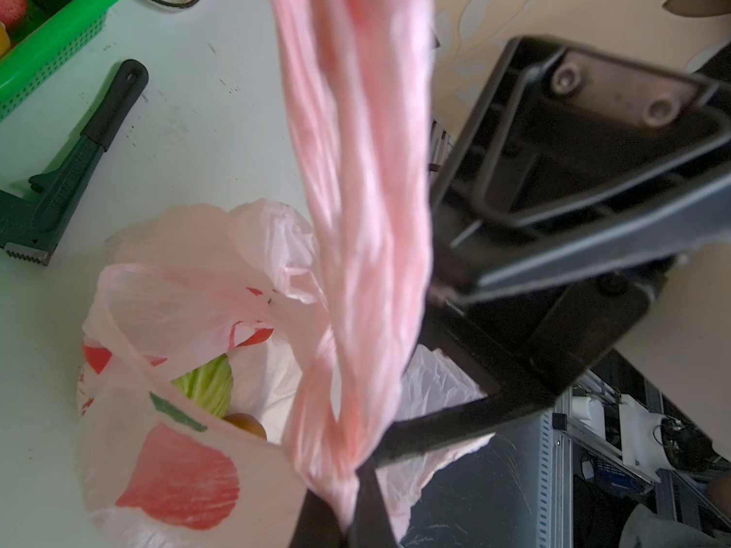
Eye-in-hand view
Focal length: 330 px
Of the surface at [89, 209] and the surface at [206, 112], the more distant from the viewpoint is the surface at [206, 112].
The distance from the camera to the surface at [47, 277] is 26.5 cm.
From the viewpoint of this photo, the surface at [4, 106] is 24.6 cm away.
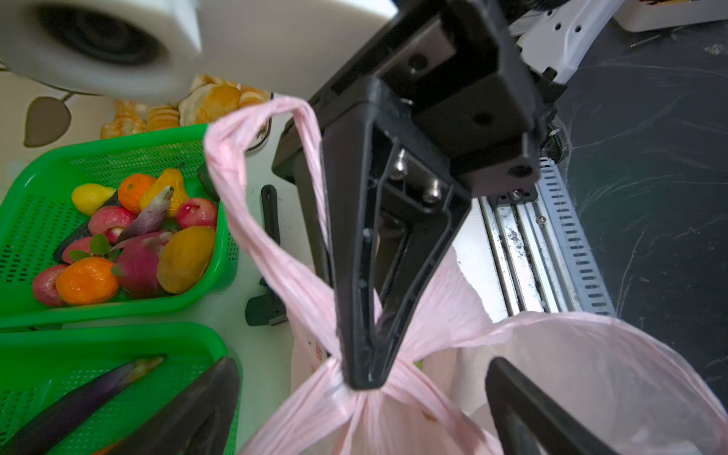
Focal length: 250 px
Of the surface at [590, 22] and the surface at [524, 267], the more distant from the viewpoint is the surface at [524, 267].
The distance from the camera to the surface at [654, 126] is 41.2 cm.
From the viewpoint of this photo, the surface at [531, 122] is 8.6 cm away.
